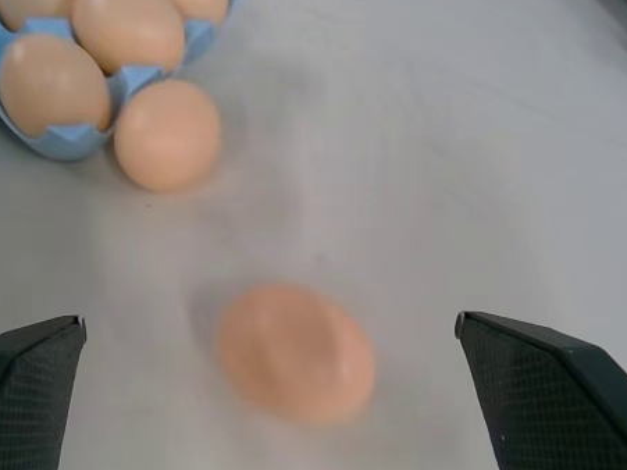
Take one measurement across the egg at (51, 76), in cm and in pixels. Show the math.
Actual size ~ 3.6 cm
Opposite edges: (46, 33), (57, 125)
Apparent size = sqrt((57 - 46)**2 + (125 - 33)**2) = 93 px
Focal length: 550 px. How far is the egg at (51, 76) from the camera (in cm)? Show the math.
Depth = focal length * actual size / apparent size = 550 * 3.6 / 93 = 21.3 cm
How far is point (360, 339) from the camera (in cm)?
17.9
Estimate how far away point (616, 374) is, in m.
0.07
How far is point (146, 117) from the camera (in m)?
0.21
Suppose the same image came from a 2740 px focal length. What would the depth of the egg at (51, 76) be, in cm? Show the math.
Depth = focal length * actual size / apparent size = 2740 * 3.6 / 93 = 106.1 cm
